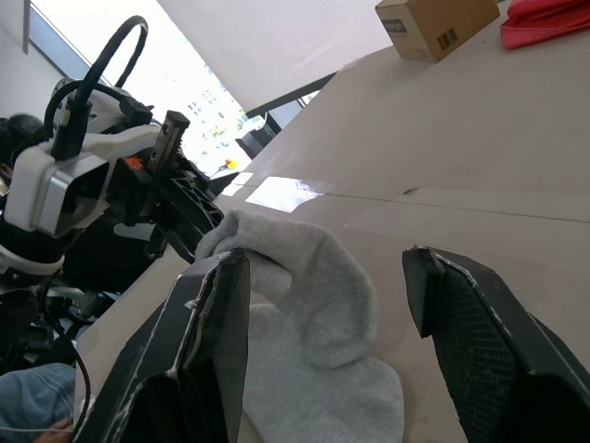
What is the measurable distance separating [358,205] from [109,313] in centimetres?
57.5

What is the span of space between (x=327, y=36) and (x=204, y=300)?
1.096 m

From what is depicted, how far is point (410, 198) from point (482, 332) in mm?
260

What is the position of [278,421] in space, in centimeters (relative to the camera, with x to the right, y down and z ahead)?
(-1.1, 12.6, 22.9)

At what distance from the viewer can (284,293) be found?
20.3 centimetres

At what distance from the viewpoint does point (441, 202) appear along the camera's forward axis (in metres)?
0.288

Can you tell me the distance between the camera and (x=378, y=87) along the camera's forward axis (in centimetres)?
56.4

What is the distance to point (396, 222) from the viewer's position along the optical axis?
0.306 meters

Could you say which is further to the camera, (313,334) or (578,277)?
(313,334)

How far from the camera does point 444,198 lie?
28.8 centimetres

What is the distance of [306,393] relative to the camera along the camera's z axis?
229 millimetres

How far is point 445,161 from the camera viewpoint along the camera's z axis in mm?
322

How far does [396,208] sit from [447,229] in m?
0.063

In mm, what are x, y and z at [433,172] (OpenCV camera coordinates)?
(122, -43, 323)

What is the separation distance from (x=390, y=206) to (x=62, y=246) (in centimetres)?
27.1

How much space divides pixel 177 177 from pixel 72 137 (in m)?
0.067

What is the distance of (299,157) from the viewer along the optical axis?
572 mm

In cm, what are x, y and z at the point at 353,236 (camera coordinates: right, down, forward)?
(5.2, 1.4, 32.8)

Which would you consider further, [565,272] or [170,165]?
[170,165]

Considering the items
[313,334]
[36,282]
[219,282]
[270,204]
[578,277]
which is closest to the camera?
[219,282]

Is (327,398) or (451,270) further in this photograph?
(327,398)

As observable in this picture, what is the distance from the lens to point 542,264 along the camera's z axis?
0.198 meters

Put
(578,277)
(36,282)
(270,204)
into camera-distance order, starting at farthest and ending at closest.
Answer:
(270,204)
(36,282)
(578,277)
